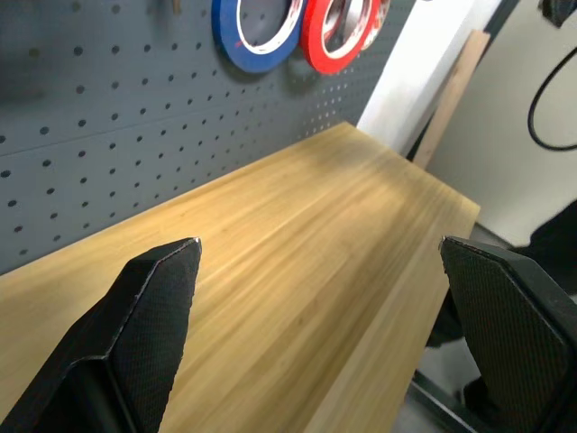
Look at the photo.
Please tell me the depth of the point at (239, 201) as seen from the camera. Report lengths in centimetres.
Close to 39.8 cm.
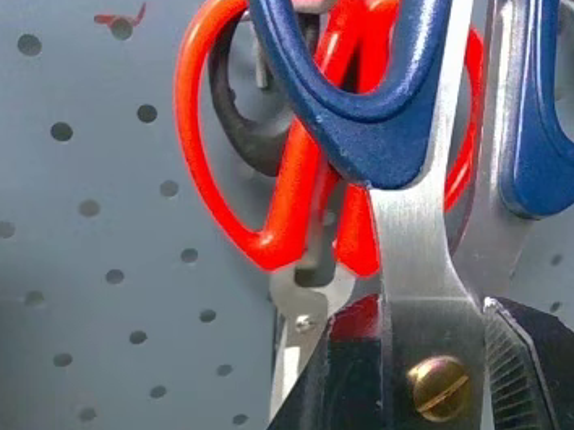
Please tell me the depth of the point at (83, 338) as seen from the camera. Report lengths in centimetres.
Close to 23.6 cm.
